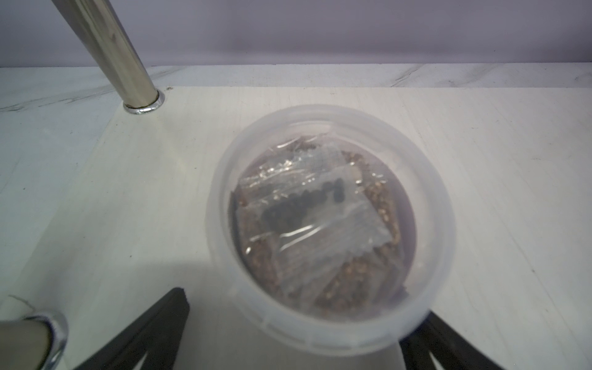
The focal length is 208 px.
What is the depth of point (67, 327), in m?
0.09
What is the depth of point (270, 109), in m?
0.17
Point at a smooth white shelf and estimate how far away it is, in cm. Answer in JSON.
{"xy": [480, 159], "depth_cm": 15.4}
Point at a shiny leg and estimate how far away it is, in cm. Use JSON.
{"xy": [128, 63], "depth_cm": 14.3}
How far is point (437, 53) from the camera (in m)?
0.38
